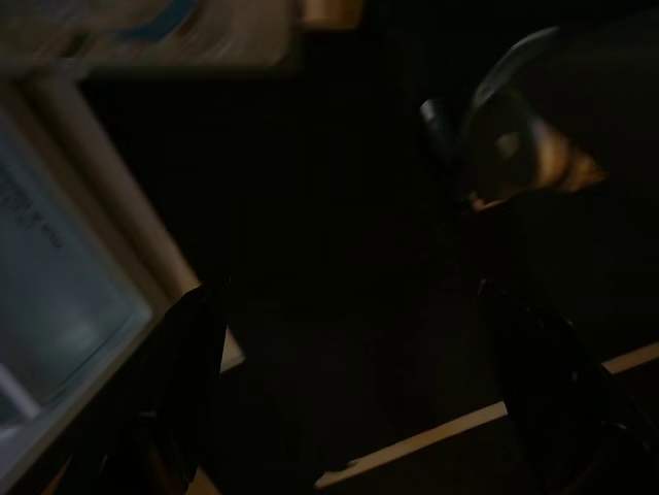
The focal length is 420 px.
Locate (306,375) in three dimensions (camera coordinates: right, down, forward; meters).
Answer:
(-0.050, 0.246, 0.796)

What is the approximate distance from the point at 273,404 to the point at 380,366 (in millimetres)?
219

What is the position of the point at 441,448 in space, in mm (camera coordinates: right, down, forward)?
(213, 396, 821)

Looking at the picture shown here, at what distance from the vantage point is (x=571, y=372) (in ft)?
0.23

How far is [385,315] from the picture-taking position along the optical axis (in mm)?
794

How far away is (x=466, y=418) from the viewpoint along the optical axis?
0.82 meters

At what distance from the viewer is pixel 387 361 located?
2.680 ft

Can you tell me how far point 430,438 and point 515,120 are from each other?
733 millimetres

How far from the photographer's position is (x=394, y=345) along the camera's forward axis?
814 millimetres

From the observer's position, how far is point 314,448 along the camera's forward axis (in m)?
0.83

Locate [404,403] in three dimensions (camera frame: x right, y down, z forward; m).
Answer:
(0.138, 0.306, 0.815)

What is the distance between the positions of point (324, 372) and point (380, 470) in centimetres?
23.8

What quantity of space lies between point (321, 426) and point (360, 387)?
111mm

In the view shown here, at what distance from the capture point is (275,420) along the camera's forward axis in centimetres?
81.7

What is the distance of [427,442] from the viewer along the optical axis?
2.717 ft

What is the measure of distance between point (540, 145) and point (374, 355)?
626 millimetres

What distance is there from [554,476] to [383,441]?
0.83 meters

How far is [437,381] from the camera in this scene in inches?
31.79
